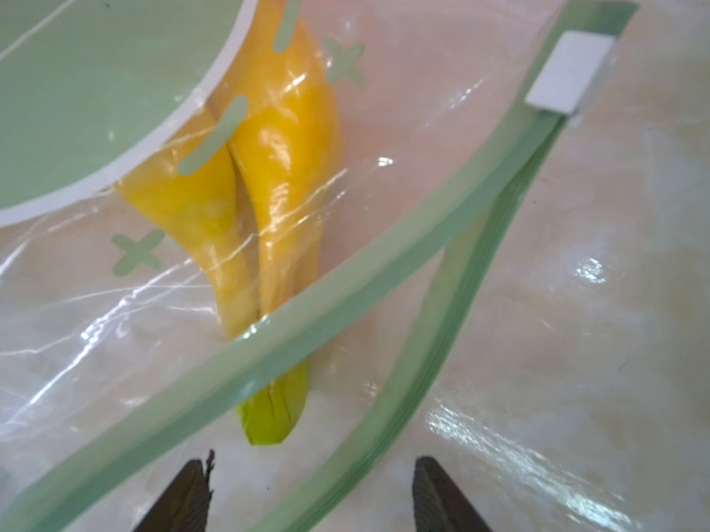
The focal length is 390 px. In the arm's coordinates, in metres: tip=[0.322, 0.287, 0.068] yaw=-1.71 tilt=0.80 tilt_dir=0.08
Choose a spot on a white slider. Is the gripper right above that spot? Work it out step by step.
White slider: at (572, 70)
Going straight down, the gripper lands at: (335, 456)
Offset right in the picture ≈ 0.062 m
Offset up in the picture ≈ 0.079 m
Picture right, in the arm's axes = (cos(yaw), sin(yaw)) = (cos(-1.71), sin(-1.71)) = (-0.139, -0.990)
Picture up, in the arm's axes = (-sin(yaw), cos(yaw)) = (0.990, -0.139)
Move = offset right · picture right + offset up · picture up = 0.062 · (-0.139, -0.990) + 0.079 · (0.990, -0.139) = (0.070, -0.072) m
Target = tip + move = (0.322, 0.287) + (0.070, -0.072) = (0.392, 0.215) m
Length of the move = √(0.070² + (-0.072)²) = 0.100 m
Lined up (within 0.02 m)? 0.100 ≥ 0.02, so no
